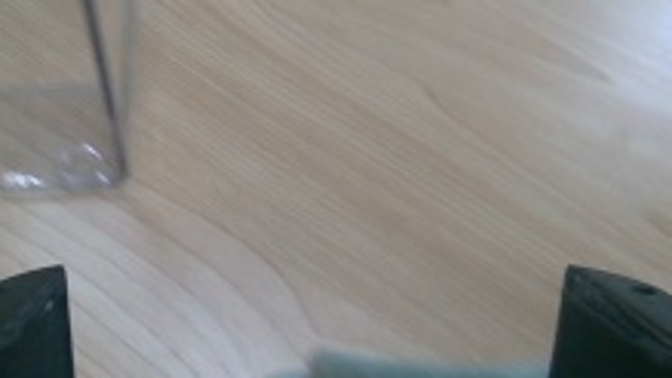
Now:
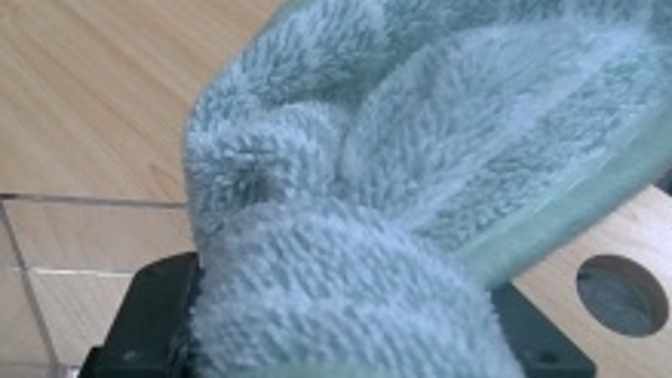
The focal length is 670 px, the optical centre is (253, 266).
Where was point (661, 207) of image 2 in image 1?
out of view
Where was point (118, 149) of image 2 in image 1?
out of view
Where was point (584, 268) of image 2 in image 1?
out of view
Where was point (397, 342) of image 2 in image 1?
out of view
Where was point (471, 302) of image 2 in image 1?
out of view
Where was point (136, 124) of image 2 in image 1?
out of view
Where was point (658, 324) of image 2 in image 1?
out of view
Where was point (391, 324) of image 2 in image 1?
out of view
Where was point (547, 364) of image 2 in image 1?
on the gripper
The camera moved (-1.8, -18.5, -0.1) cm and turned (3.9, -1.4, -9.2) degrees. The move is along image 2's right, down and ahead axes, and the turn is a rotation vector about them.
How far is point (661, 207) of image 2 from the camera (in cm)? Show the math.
In image 1: out of view, so can't triangulate
Depth by eye ≈ 38.3 cm
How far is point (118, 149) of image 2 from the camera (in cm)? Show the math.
In image 1: out of view, so can't triangulate
Depth by eye ≈ 36.9 cm
